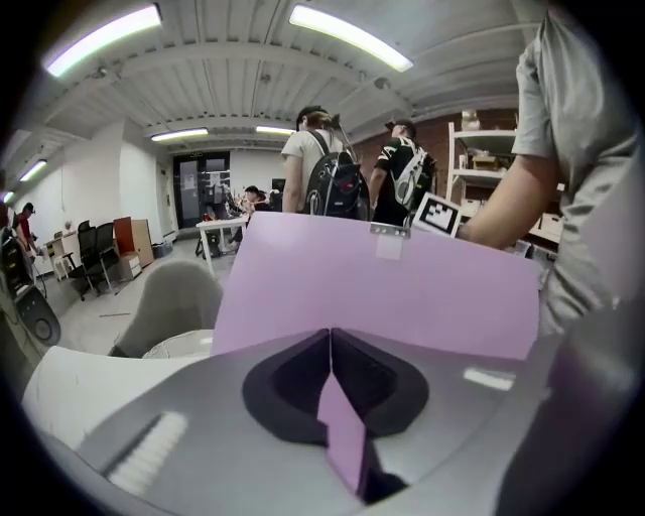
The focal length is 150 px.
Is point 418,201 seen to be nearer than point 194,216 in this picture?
Yes

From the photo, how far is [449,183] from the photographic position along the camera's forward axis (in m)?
1.306

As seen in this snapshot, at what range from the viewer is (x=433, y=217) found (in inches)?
7.40

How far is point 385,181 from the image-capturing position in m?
1.050

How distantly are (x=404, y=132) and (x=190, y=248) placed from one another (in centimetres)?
437.4

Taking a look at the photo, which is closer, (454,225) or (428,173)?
(454,225)

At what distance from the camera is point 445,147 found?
1.680 meters

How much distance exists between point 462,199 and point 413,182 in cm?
145.8

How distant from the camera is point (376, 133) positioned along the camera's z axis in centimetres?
272.2

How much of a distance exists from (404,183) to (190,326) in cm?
141.3

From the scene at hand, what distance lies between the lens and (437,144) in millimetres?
1784

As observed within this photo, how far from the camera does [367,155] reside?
3175mm

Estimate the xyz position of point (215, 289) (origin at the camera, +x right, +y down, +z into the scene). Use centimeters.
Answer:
(-36.4, 11.4, 42.7)

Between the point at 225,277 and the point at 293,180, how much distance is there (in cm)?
182.3

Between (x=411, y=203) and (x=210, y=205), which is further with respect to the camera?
(x=210, y=205)

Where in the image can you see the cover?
(383, 293)

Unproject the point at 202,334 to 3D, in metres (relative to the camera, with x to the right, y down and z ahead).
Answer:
(-0.455, 0.291, 0.427)

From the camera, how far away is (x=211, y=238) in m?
2.364
